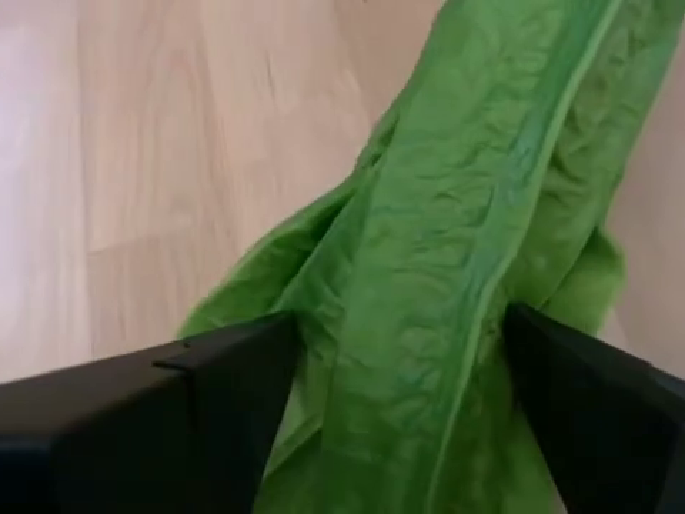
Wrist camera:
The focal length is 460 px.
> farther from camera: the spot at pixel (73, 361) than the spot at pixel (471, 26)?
Yes
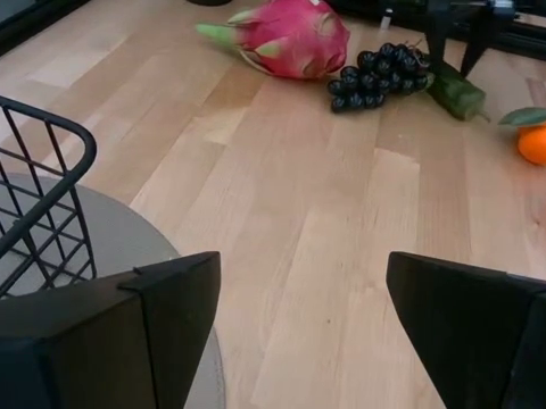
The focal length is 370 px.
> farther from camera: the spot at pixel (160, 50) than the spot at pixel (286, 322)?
Yes
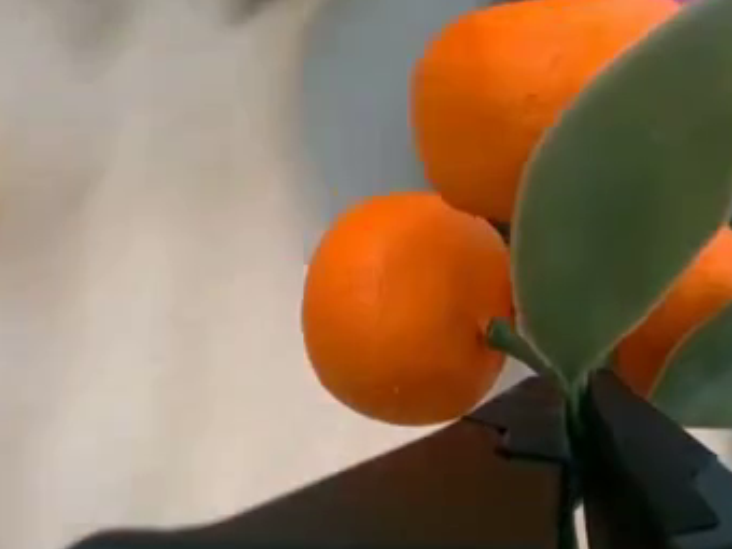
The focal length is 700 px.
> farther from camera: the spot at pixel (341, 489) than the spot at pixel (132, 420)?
No
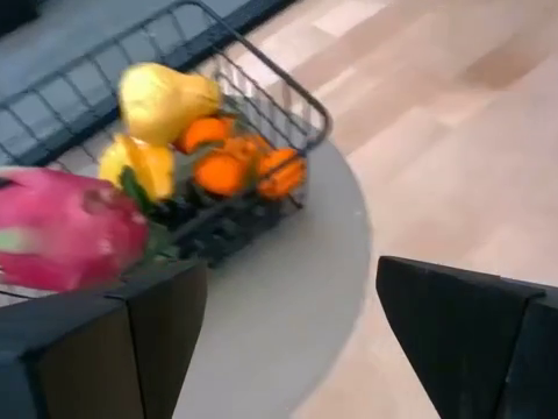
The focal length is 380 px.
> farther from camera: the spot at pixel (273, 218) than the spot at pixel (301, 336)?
Yes
